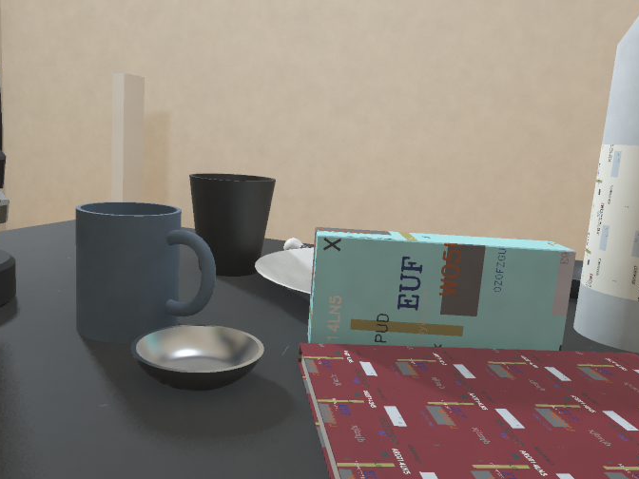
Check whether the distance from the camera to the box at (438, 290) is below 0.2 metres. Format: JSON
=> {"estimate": false}
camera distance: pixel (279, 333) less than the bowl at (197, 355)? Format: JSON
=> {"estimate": false}
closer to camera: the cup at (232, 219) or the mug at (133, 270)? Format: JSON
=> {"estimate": "mug"}
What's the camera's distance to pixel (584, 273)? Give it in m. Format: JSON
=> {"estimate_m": 0.499}
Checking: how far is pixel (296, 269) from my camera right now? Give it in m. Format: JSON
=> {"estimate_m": 0.600}
